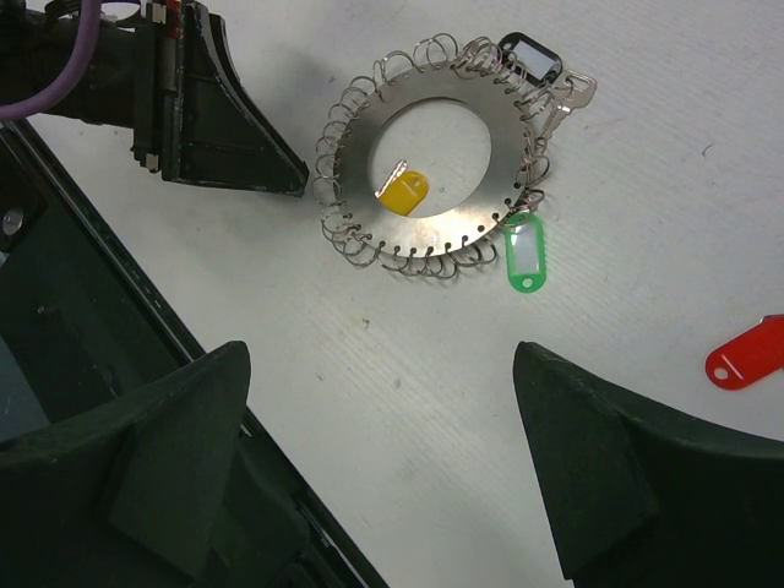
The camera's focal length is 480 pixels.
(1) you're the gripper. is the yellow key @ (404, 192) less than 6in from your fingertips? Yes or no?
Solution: no
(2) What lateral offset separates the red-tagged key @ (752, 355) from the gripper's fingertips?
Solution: 7.3in to the right
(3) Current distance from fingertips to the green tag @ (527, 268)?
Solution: approx. 6.5in
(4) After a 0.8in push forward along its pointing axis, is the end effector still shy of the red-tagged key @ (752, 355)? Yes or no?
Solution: yes
